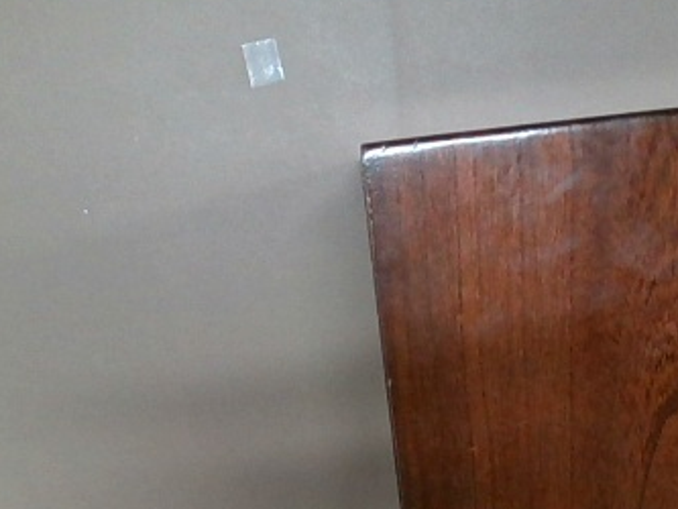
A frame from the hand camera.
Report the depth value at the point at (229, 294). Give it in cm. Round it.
59 cm.
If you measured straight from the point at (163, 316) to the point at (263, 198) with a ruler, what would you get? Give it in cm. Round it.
12 cm.
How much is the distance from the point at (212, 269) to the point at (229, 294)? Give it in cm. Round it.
2 cm.
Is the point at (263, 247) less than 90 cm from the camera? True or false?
True.
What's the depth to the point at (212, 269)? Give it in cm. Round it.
59 cm.
